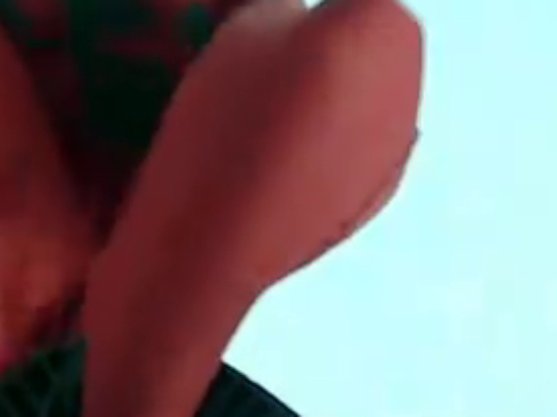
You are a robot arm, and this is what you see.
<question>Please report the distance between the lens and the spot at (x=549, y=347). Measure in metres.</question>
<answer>0.234 metres</answer>
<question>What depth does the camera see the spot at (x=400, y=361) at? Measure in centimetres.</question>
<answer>22.7 centimetres</answer>
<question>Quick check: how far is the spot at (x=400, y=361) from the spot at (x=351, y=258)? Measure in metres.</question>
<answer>0.030 metres</answer>
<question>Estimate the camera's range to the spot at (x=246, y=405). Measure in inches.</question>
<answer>4.6 inches</answer>
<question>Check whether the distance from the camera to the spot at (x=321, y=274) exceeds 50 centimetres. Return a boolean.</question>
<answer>False</answer>
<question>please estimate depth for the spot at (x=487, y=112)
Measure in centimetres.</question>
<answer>21.6 centimetres</answer>
